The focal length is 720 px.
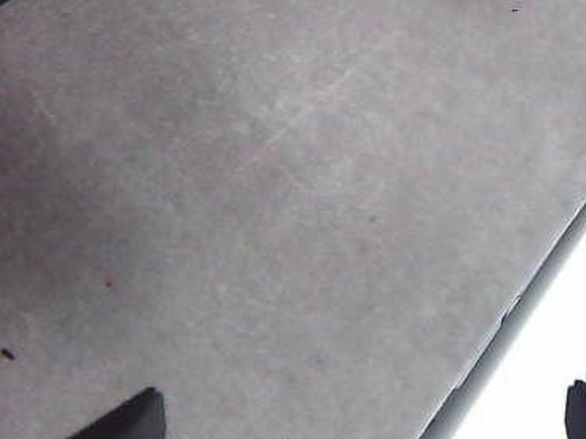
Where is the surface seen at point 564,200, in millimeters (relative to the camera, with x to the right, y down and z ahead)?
(153, -11, 398)

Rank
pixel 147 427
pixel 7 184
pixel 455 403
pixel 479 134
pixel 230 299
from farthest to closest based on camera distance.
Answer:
pixel 479 134
pixel 455 403
pixel 230 299
pixel 7 184
pixel 147 427

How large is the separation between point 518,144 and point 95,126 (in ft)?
0.732

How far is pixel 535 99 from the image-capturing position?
408 millimetres

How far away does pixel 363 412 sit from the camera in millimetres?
323

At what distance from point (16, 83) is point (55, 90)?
0.046 feet

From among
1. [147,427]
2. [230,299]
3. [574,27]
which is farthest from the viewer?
[574,27]

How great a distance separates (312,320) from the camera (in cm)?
32.5

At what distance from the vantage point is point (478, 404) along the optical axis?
0.346m

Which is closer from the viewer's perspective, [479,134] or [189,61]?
[189,61]

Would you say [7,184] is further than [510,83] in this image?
No

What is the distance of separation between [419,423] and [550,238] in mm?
130

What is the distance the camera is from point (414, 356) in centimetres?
33.9

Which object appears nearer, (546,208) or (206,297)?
(206,297)

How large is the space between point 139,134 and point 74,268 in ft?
0.206

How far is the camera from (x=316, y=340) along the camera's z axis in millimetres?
323

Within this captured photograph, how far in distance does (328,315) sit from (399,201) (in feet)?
0.231

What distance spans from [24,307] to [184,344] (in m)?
0.061

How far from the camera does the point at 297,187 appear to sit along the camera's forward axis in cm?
33.7

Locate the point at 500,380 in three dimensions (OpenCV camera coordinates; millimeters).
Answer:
(104, 81, 354)

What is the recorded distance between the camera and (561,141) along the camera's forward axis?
16.07 inches

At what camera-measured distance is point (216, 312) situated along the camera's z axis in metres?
0.310

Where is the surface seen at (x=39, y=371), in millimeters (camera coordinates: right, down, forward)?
(-93, 56, 280)
